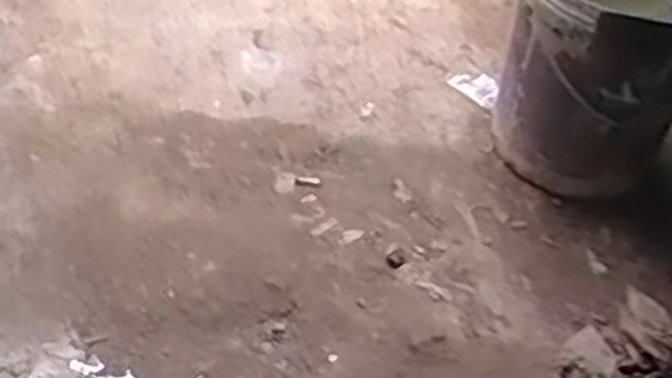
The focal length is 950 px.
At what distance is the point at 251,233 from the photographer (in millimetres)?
1367

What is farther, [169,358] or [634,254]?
[634,254]

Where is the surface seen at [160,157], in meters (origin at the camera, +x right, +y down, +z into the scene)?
(-0.276, -0.049, 1.477)

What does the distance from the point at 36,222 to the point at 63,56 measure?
1.269 ft

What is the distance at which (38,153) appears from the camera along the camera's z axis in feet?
4.737

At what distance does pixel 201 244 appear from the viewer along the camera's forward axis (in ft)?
4.407

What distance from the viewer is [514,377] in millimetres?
1249

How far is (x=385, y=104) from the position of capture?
5.236 feet

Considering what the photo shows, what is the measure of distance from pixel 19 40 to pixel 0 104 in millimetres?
176

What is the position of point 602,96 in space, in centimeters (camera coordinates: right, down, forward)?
(36.7, -12.9, 133.9)

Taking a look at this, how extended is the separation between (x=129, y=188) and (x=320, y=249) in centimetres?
31.2

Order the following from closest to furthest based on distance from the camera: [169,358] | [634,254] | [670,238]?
[169,358] → [634,254] → [670,238]

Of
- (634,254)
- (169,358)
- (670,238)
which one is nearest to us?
(169,358)

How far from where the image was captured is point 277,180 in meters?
1.473

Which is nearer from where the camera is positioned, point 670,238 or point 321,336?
point 321,336

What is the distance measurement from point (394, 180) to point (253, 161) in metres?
0.222

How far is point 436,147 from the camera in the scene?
5.071 feet

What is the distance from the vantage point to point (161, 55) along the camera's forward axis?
163.7 cm

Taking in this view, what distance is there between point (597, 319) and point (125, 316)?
64.1cm

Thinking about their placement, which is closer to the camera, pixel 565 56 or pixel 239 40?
pixel 565 56

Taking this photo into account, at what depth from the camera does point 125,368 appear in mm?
1192

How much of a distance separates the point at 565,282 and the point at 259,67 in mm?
622

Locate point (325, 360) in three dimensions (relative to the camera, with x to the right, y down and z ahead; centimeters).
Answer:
(-1.5, 22.2, 123.8)
